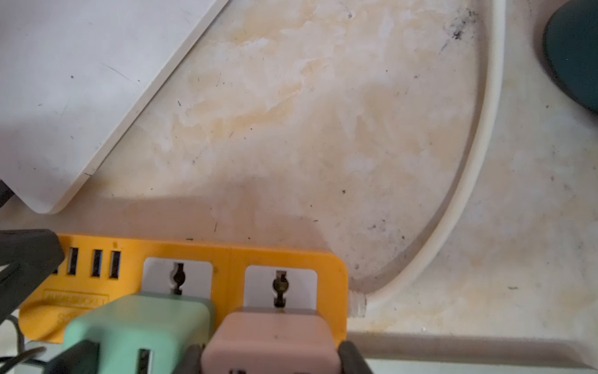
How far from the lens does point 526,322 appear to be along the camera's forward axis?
0.555 feet

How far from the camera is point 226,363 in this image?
0.263 ft

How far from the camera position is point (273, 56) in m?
0.185

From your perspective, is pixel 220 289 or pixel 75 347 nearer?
pixel 75 347

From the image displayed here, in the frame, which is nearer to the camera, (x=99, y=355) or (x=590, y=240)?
(x=99, y=355)

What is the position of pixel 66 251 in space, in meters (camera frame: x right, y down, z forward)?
(-0.117, 0.030, 0.135)

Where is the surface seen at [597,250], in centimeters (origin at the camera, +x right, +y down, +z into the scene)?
(15.9, 3.3, 17.6)

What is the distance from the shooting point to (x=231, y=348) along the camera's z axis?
82mm

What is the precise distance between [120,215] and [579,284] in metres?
0.258

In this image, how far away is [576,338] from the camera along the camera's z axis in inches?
6.66

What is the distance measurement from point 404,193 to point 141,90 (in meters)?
0.161

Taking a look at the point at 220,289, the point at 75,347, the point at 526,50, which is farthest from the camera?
the point at 526,50

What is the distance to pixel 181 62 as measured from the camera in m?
0.182

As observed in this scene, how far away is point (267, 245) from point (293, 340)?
83 mm

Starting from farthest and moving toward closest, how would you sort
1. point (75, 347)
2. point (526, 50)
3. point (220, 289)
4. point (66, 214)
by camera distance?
point (526, 50) > point (66, 214) > point (220, 289) > point (75, 347)

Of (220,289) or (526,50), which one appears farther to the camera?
(526,50)

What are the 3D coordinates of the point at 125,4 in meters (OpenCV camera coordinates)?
(-0.104, -0.101, 0.170)

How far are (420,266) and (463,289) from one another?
1.12 inches

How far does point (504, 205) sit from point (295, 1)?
0.166m

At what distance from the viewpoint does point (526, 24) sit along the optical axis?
19.5 cm

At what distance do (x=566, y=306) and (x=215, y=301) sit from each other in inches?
7.25

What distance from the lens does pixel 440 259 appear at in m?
0.172

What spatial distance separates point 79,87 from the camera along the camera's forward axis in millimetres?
162
